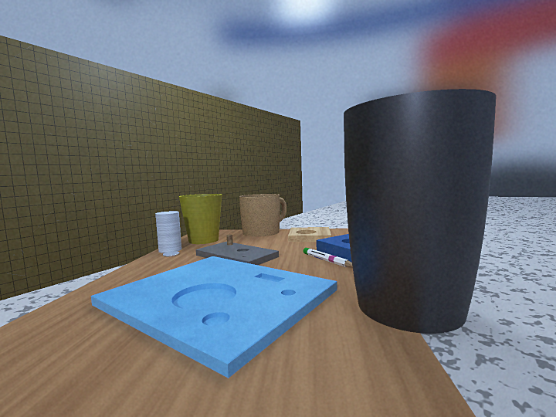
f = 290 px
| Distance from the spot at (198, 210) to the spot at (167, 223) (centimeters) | 5.4 |
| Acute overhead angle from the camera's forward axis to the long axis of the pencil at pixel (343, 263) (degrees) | 34 |
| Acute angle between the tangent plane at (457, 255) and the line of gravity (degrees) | 5 |
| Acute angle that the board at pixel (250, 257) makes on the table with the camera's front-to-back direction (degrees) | 51 |
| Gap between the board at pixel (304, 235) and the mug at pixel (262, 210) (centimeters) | 2.3 |
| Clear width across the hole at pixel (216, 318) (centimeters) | 2.0 |
